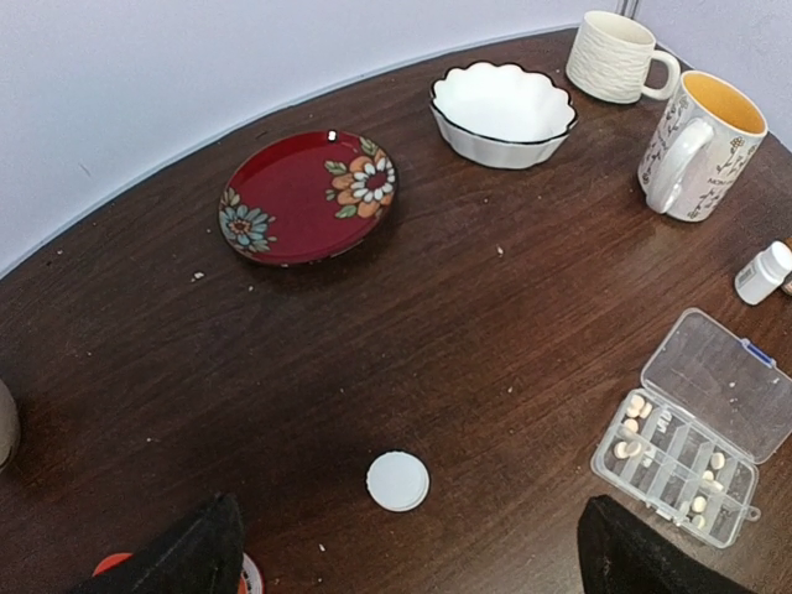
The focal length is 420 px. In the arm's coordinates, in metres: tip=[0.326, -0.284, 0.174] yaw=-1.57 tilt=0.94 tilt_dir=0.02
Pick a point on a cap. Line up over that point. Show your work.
Cap: pixel (397, 482)
Going straight down, the gripper lands at: (419, 525)
Offset right in the image: about -0.011 m
Offset up in the image: about 0.024 m
Image right, in the arm's axes = (cos(yaw), sin(yaw)) = (cos(-1.57), sin(-1.57)) = (0.001, -1.000)
Image up, in the arm's axes = (-sin(yaw), cos(yaw)) = (1.000, 0.001)
Move = offset right * image right + offset up * image up = -0.011 * (0.001, -1.000) + 0.024 * (1.000, 0.001) = (0.024, 0.011) m
Goal = tip + move = (0.326, -0.284) + (0.024, 0.011) = (0.350, -0.273) m
Length of the move = sqrt(0.024^2 + 0.011^2) = 0.026 m
Lined up before moving (within 0.02 m)? 0.026 >= 0.02, so no
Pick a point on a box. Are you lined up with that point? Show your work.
Box: pixel (719, 396)
Going straight down, the gripper lands at: (419, 525)
Offset right in the image: about 0.215 m
Offset up in the image: about 0.064 m
Image right, in the arm's axes = (cos(yaw), sin(yaw)) = (cos(-1.57), sin(-1.57)) = (0.001, -1.000)
Image up, in the arm's axes = (-sin(yaw), cos(yaw)) = (1.000, 0.001)
Move = offset right * image right + offset up * image up = 0.215 * (0.001, -1.000) + 0.064 * (1.000, 0.001) = (0.064, -0.215) m
Goal = tip + move = (0.326, -0.284) + (0.064, -0.215) = (0.390, -0.499) m
Length of the move = sqrt(0.064^2 + (-0.215)^2) = 0.224 m
Lined up (within 0.02 m)? 0.224 >= 0.02, so no
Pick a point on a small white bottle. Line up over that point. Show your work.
Small white bottle: pixel (769, 269)
Going straight down, the gripper lands at: (419, 525)
Offset right in the image: about 0.295 m
Offset up in the image: about 0.158 m
Image right, in the arm's axes = (cos(yaw), sin(yaw)) = (cos(-1.57), sin(-1.57)) = (0.001, -1.000)
Image up, in the arm's axes = (-sin(yaw), cos(yaw)) = (1.000, 0.001)
Move = offset right * image right + offset up * image up = 0.295 * (0.001, -1.000) + 0.158 * (1.000, 0.001) = (0.158, -0.295) m
Goal = tip + move = (0.326, -0.284) + (0.158, -0.295) = (0.484, -0.579) m
Length of the move = sqrt(0.158^2 + (-0.295)^2) = 0.335 m
Lined up before moving (within 0.02 m)? 0.335 >= 0.02, so no
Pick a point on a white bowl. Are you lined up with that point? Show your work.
White bowl: pixel (504, 116)
Going straight down, the gripper lands at: (419, 525)
Offset right in the image: about 0.090 m
Offset up in the image: about 0.363 m
Image right, in the arm's axes = (cos(yaw), sin(yaw)) = (cos(-1.57), sin(-1.57)) = (0.001, -1.000)
Image up, in the arm's axes = (-sin(yaw), cos(yaw)) = (1.000, 0.001)
Move = offset right * image right + offset up * image up = 0.090 * (0.001, -1.000) + 0.363 * (1.000, 0.001) = (0.363, -0.090) m
Goal = tip + move = (0.326, -0.284) + (0.363, -0.090) = (0.689, -0.374) m
Length of the move = sqrt(0.363^2 + (-0.090)^2) = 0.374 m
Lined up (within 0.02 m)? 0.374 >= 0.02, so no
